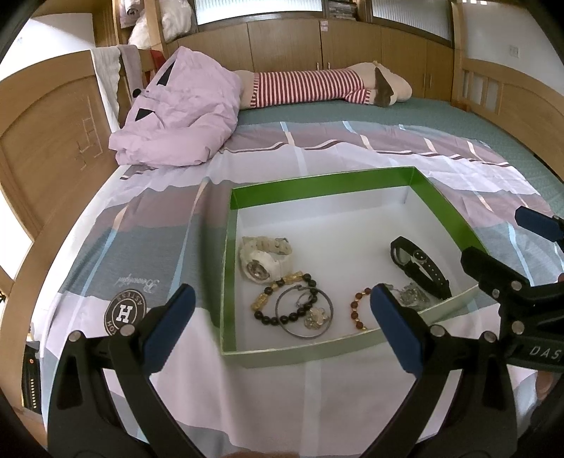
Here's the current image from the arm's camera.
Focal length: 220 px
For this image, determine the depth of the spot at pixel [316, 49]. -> around 0.879 m
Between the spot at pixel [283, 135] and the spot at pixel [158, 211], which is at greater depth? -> the spot at pixel [283, 135]
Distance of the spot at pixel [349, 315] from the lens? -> around 0.210 m
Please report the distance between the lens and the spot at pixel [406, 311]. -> around 0.072 m
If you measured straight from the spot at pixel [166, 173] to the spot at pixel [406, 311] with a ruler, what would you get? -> around 0.563 m
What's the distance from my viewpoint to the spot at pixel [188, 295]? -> around 0.094 m
